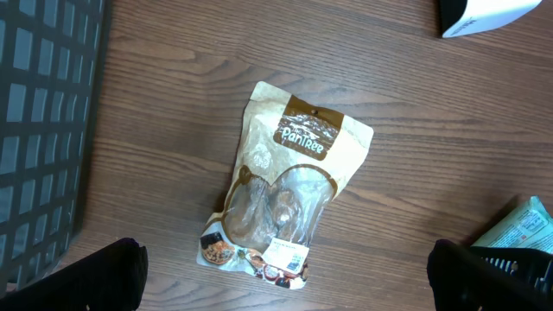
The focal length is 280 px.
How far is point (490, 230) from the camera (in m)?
0.368
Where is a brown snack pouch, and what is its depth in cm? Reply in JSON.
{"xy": [304, 142], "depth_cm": 33.3}
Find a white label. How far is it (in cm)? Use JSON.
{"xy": [285, 255], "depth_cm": 32.7}
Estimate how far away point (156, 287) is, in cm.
35.7
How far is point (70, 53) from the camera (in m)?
0.238
